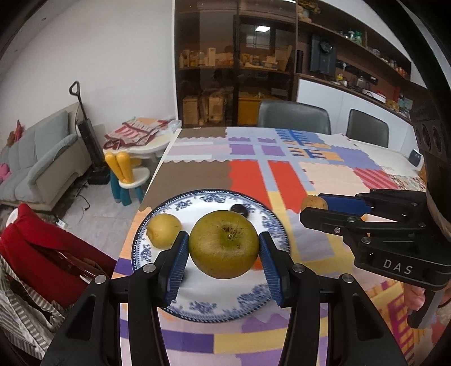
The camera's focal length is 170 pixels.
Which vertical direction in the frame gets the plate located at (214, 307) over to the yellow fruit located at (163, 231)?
up
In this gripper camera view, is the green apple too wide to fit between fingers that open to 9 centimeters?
no
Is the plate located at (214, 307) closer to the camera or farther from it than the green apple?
farther
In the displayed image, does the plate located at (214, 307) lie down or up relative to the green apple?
down
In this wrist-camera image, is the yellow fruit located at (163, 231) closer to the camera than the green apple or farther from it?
farther
